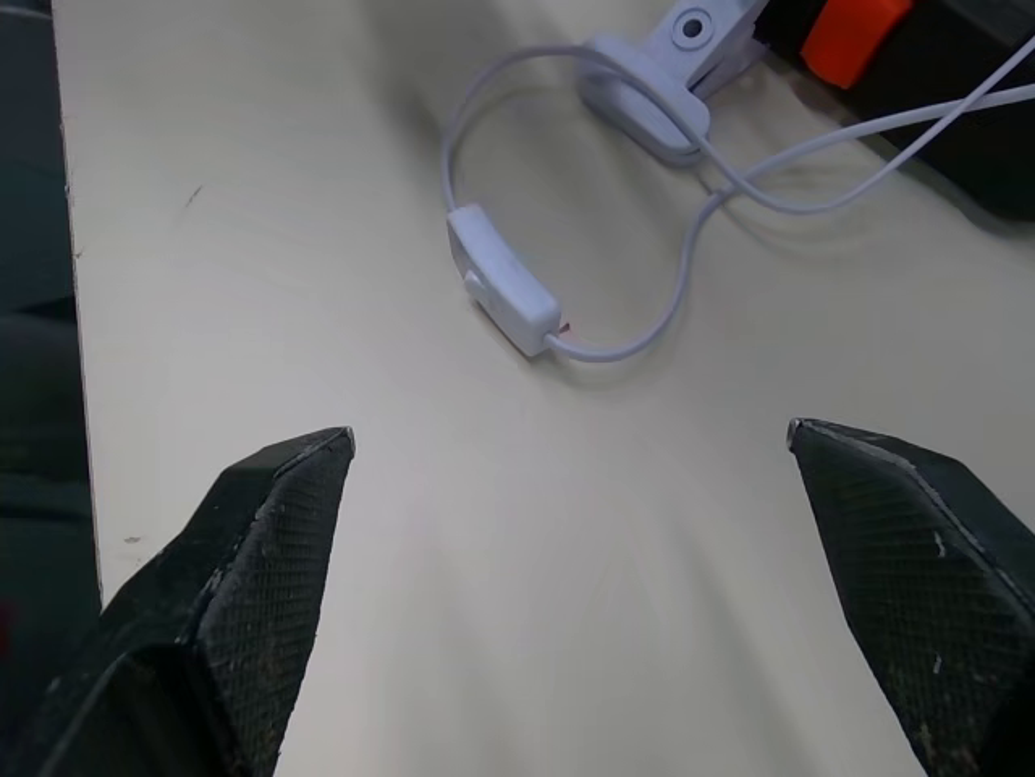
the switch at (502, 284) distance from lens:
21.6cm
